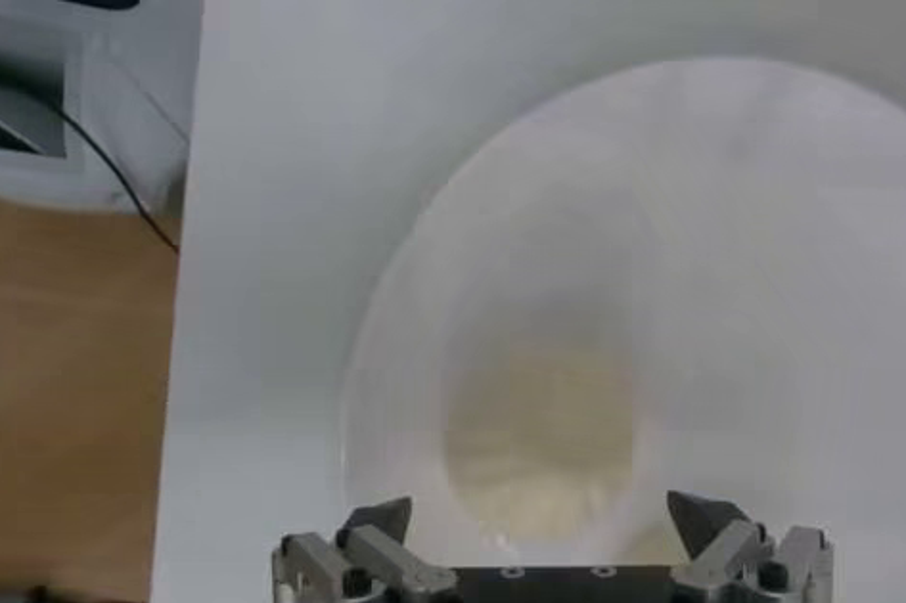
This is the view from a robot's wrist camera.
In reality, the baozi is 8.1 cm wide.
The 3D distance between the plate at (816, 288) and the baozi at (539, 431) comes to 13.9 cm.
